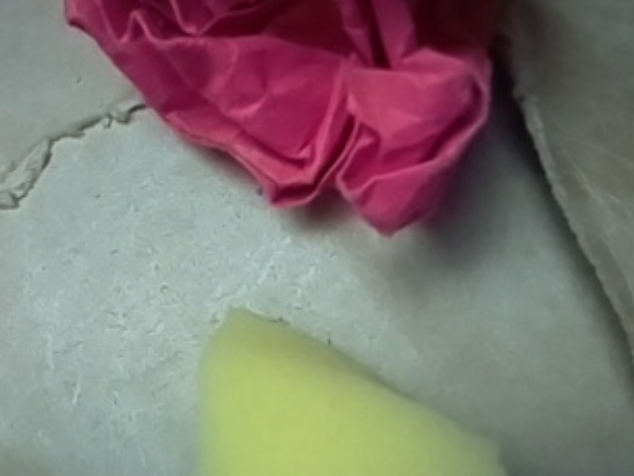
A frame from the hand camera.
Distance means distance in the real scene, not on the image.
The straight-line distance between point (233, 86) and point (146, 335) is 4 centimeters.
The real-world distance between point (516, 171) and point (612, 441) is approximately 4 centimeters.
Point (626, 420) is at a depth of 9 centimeters.
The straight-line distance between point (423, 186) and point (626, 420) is 5 centimeters.
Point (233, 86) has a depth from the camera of 8 centimeters.
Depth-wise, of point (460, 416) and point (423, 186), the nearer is point (423, 186).
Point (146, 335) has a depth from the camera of 10 centimeters.
